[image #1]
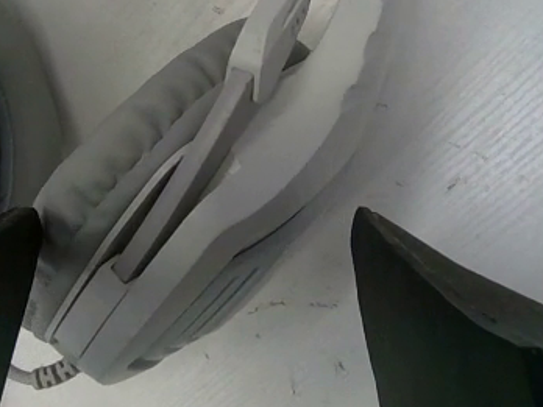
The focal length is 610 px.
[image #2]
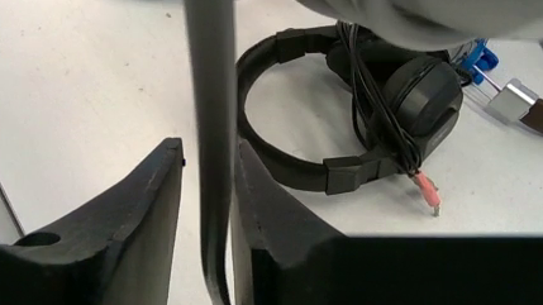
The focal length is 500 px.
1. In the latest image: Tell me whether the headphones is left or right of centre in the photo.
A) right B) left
A) right
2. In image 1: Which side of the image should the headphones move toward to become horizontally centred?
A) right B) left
A) right
